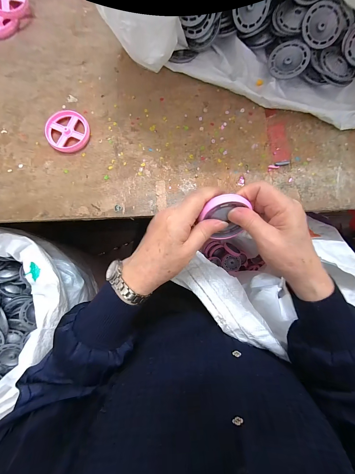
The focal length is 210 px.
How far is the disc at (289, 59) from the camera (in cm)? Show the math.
Endpoints: (267, 60), (310, 59)
Real size ≈ 6.6 cm
Apparent size = √((310 - 267)² + (60 - 59)²) = 43 px
Depth = focal length · real size / apparent size = 210 · 6.6 / 43 = 32.2 cm
